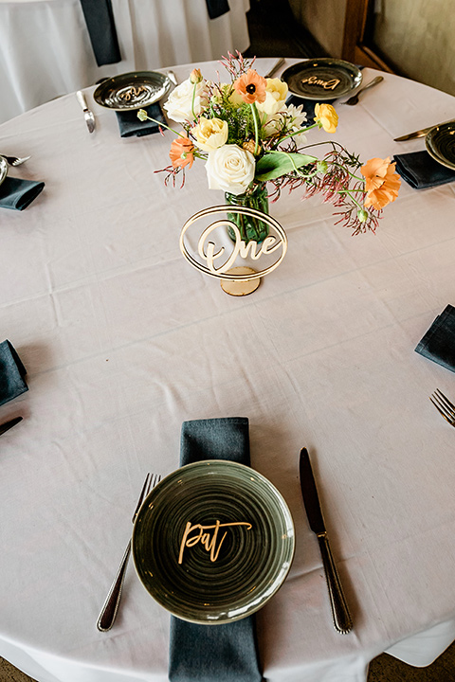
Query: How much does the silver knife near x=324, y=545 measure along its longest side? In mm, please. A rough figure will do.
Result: around 244 mm
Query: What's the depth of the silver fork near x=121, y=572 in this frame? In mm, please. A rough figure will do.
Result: around 913 mm
